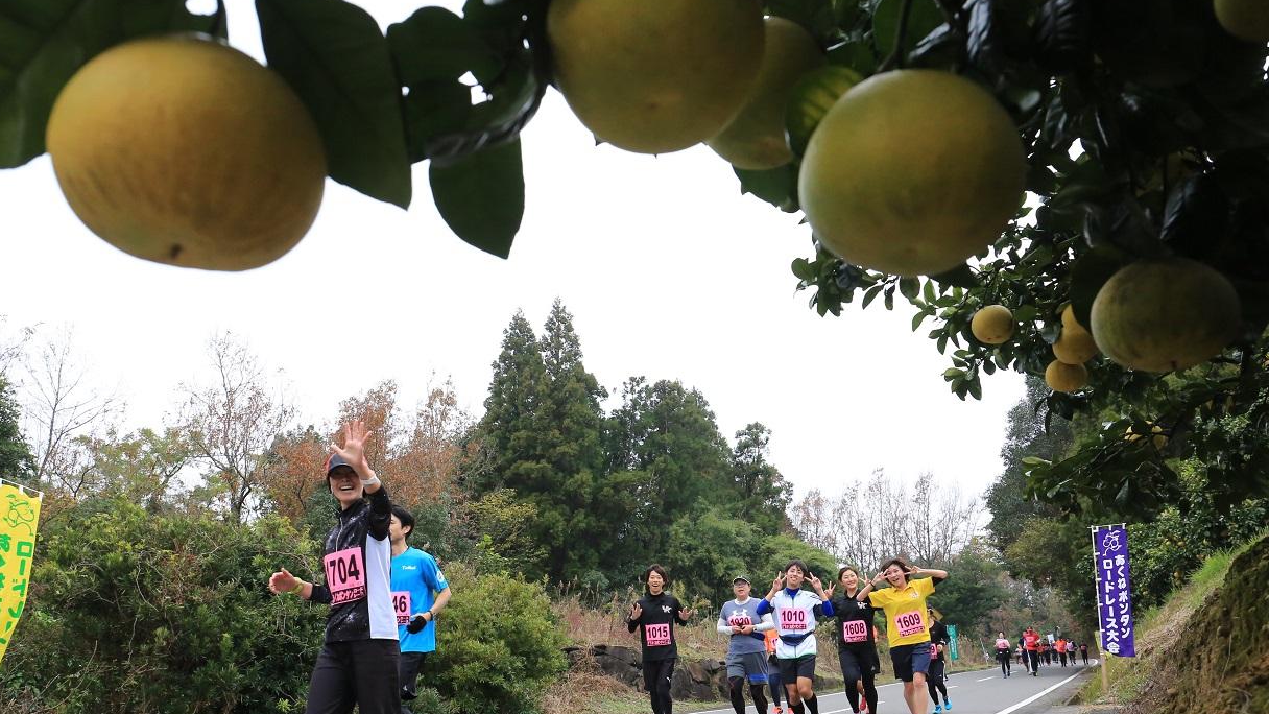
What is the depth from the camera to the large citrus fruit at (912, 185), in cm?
59.1
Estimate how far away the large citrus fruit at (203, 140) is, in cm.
51.7
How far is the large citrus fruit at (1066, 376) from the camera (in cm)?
201.4
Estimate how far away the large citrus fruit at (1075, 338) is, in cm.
159.5
